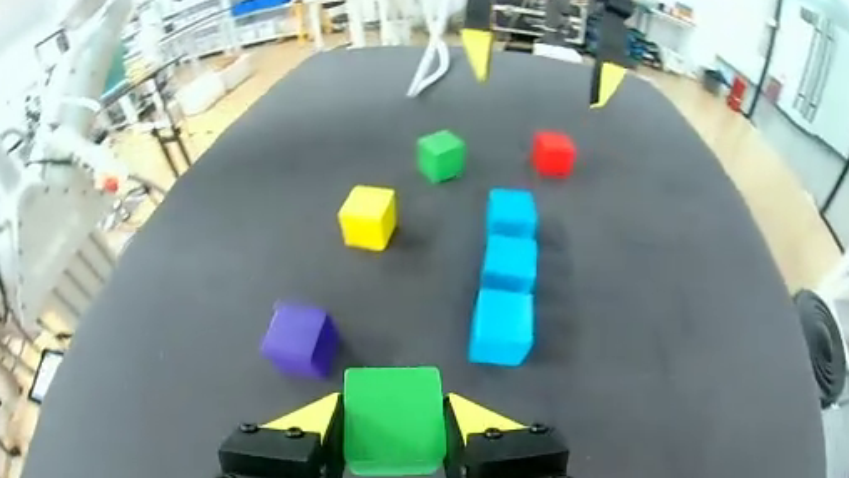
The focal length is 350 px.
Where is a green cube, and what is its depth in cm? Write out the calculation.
Position in the image: (442, 149)
Opposite edges: (418, 157), (463, 157)
Apparent size = 463 - 418 = 45 px
Physical size ≈ 3.8 cm
Depth = focal length * physical size / apparent size = 350 * 3.8 / 45 = 29.6 cm
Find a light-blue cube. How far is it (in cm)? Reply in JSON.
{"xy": [502, 331], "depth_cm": 17.3}
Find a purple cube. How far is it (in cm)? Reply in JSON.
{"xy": [301, 340], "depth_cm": 17.5}
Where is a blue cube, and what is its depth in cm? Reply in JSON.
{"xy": [513, 211], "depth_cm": 22.8}
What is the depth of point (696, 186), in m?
0.29
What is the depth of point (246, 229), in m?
0.27
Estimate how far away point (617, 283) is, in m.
0.22
